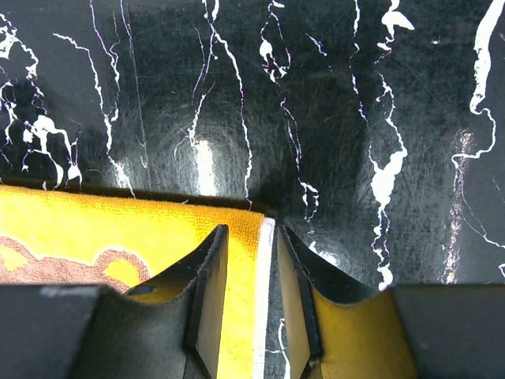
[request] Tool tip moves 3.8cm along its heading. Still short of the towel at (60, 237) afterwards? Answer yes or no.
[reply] No.
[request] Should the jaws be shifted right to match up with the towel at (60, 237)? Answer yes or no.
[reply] No.
